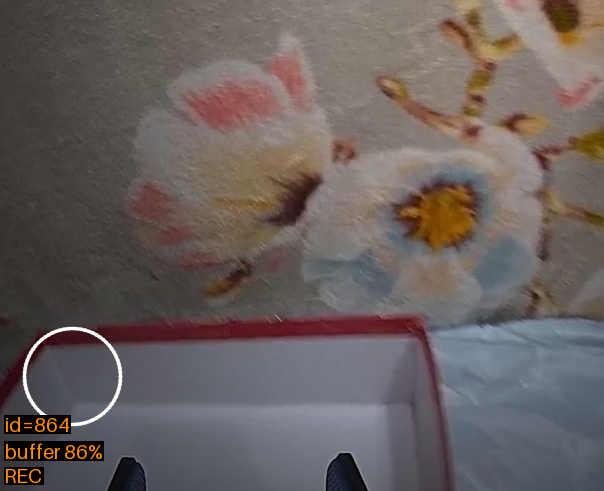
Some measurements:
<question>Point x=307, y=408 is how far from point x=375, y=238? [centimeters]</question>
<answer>about 15.4 cm</answer>
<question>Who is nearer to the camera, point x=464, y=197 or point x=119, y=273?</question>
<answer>point x=464, y=197</answer>
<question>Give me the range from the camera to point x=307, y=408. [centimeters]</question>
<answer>about 39.9 cm</answer>
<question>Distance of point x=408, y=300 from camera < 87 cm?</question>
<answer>yep</answer>
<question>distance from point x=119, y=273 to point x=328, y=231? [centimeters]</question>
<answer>about 19.9 cm</answer>
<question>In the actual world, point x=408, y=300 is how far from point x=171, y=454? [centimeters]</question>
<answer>about 24.9 cm</answer>
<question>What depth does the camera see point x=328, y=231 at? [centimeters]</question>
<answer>about 42.3 cm</answer>
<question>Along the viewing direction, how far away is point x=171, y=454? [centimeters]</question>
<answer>about 36.9 cm</answer>
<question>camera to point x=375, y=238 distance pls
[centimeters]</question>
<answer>about 42.2 cm</answer>
